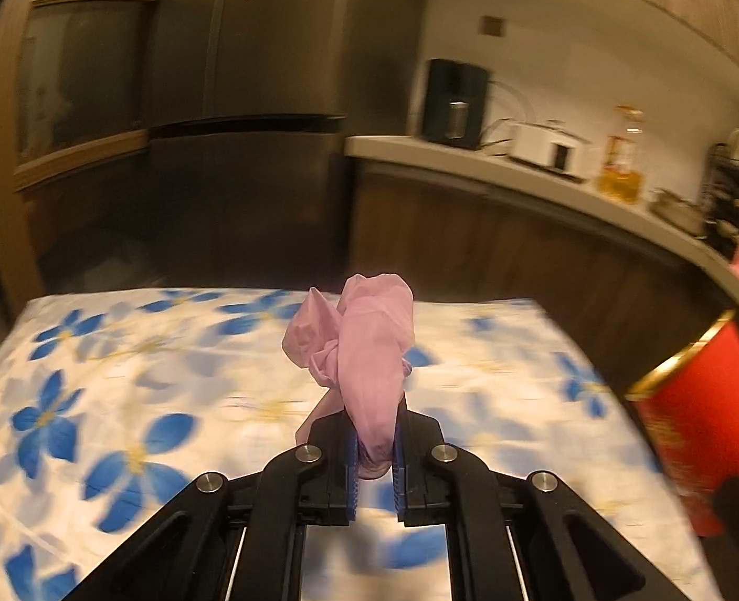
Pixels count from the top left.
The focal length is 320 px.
Taking depth into account, what's the distance between the surface at (138, 356) and the surface at (252, 122)? [centimetres] Tell me briefly. -> Best guess: 64.2 cm.
Taking depth into account, what's the distance between the flowered tablecloth near (115, 390) and the surface at (181, 271)? [centimetres] Tell me briefly. -> Best guess: 92.5 cm.
Taking depth into account, what's the distance between the crumpled pink glove near (365, 353) and the surface at (508, 238)? [centimetres] Tell me briefly. -> Best guess: 72.8 cm.
Taking depth into account, what's the distance between the surface at (224, 139) and the surface at (556, 159)? [centimetres] Tell me briefly. -> Best guess: 91.1 cm.
Is the surface at (181, 271) or the surface at (590, 531) the nearer one? Answer in a sentence. -> The surface at (590, 531) sits closer.
